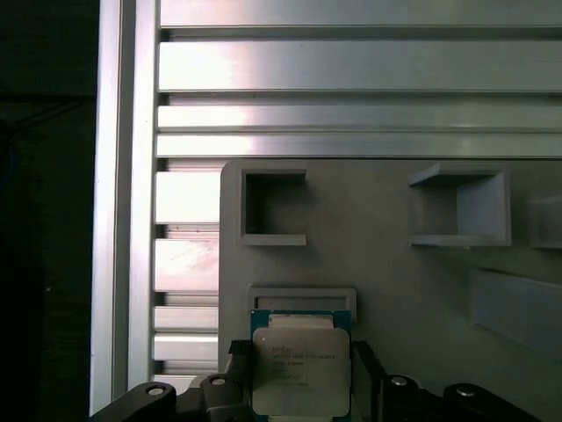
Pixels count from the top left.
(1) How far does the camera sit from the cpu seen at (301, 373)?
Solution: 150 mm
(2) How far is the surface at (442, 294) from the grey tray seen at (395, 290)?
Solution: 26 mm
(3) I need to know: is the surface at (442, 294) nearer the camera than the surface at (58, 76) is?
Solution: Yep
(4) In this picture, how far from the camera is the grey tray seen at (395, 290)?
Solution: 196 mm
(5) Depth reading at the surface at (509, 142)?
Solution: 205 mm
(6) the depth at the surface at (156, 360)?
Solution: 206 mm
